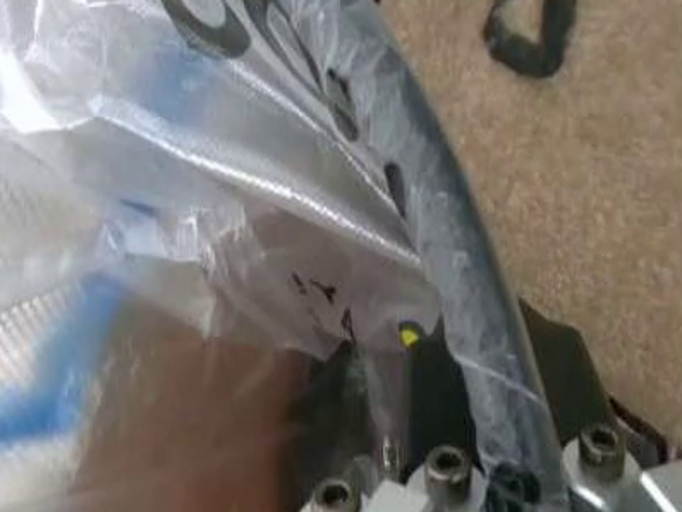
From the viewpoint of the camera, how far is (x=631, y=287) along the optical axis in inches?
11.85

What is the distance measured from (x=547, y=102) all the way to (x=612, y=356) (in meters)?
0.12

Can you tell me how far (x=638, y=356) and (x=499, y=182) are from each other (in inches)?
4.66

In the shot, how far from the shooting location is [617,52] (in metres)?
0.32

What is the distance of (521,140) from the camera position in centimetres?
34.9

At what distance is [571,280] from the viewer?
321mm

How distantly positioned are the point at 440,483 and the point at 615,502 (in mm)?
28

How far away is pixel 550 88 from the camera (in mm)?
341

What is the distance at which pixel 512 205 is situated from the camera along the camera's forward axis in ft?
1.14

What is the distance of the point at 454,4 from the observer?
388 millimetres

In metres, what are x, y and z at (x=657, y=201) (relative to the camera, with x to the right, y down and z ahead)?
(0.179, -0.024, 0.297)

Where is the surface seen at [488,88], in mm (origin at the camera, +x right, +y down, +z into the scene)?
(98, -83, 367)

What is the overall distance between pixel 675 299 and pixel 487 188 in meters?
0.13

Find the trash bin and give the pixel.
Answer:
(457, 292)

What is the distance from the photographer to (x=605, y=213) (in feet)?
1.03
